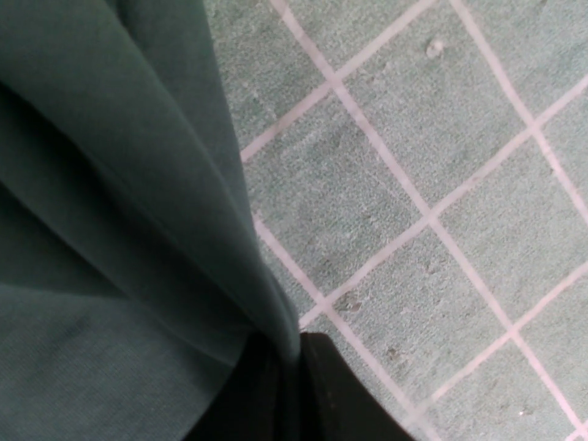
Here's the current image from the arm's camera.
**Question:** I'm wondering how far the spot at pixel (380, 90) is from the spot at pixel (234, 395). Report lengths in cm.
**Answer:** 9.5 cm

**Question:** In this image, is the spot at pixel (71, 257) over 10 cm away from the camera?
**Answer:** Yes

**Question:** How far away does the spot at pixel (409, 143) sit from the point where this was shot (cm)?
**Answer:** 15.7 cm

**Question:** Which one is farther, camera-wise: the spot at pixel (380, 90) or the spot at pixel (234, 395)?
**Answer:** The spot at pixel (380, 90)

